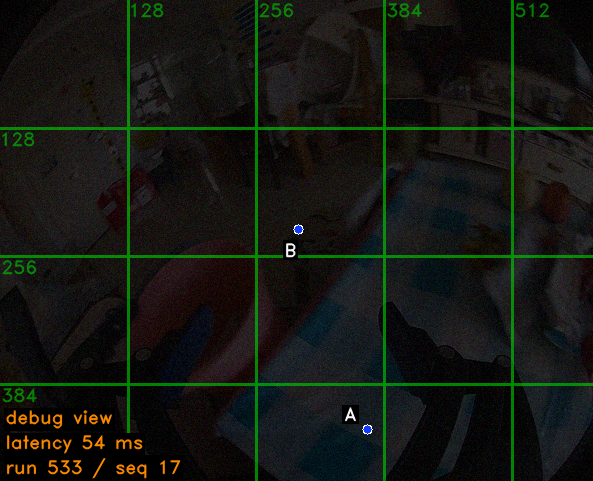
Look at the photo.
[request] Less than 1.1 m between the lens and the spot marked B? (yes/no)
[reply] Yes
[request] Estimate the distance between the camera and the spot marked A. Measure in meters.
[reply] 0.144 m
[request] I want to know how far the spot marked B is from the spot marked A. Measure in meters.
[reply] 0.572 m
